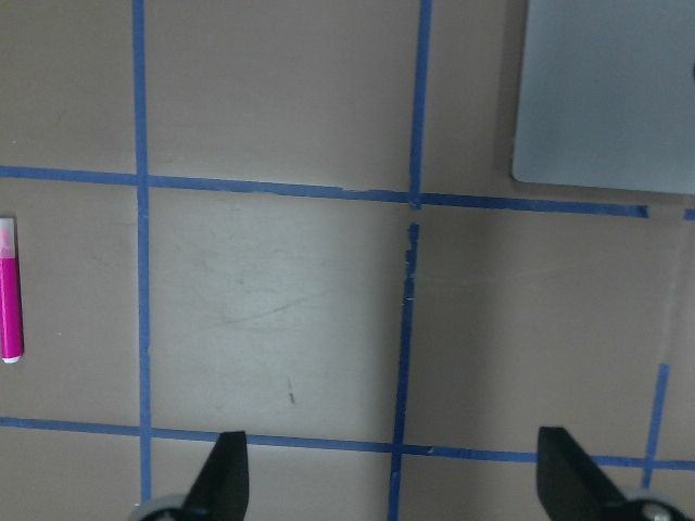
hand lateral shift for the pen (cm; count right as positive): -32.4
the pen camera distance (cm): 45.6
